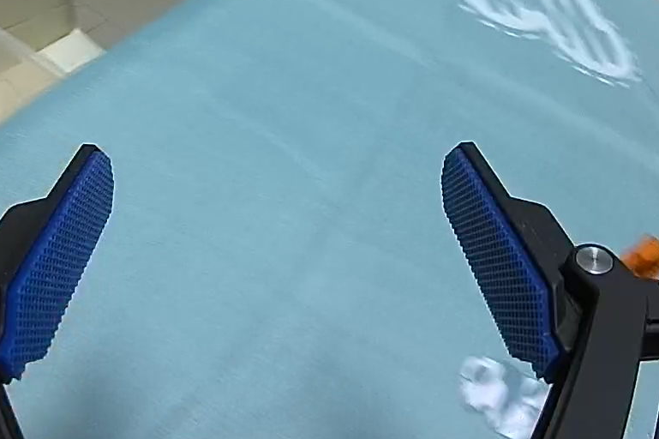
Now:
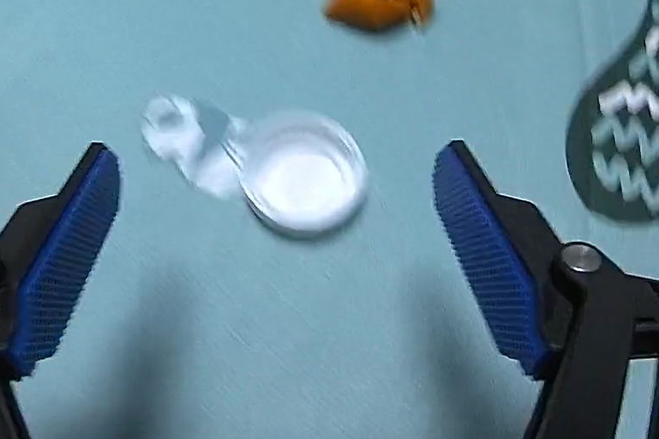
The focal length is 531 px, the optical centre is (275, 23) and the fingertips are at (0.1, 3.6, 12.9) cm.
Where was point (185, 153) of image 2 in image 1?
[493, 405]
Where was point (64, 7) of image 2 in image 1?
[380, 243]
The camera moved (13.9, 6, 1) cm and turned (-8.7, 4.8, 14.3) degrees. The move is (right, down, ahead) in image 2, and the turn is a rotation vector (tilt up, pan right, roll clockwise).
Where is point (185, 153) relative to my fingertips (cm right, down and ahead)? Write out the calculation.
Match in image 1: (493, 405)
Lens distortion: too large to triangulate
Estimated depth ≈ 18.0 cm
Right of the camera ≈ -3.1 cm
Down from the camera ≈ 4.6 cm
Offset = (right, down, depth) - fingertips = (-3.1, 4.6, 18.0) - (0.1, 3.6, 12.9) = (-3.2, 1.0, 5.1) cm
Between the fingers? no
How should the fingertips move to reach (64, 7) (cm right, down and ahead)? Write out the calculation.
Match in image 1: (380, 243)
Lens distortion: too large to triangulate
Estimated depth ≈ 22.5 cm
Right of the camera ≈ -9.4 cm
Down from the camera ≈ -0.7 cm
Offset = (right, down, depth) - fingertips = (-9.4, -0.7, 22.5) - (0.1, 3.6, 12.9) = (-9.5, -4.3, 9.6) cm
Between the fingers? no
